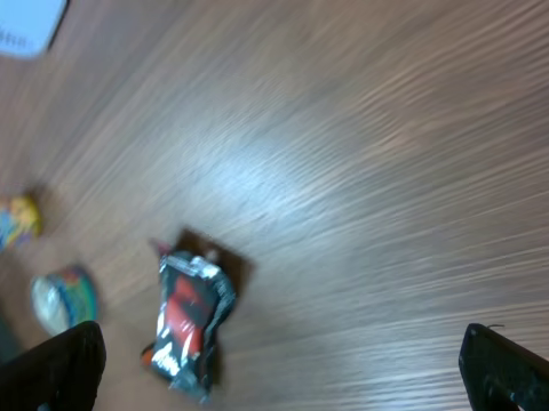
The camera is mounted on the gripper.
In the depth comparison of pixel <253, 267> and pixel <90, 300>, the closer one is pixel <253, 267>.
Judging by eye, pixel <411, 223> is 196 millimeters from the camera.
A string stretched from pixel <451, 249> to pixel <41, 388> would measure 179 millimeters.
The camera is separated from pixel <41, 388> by 73 millimeters.
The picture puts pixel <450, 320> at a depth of 196 millimeters.
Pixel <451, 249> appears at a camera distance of 188 millimeters.
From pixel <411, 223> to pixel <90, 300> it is 351 millimeters.
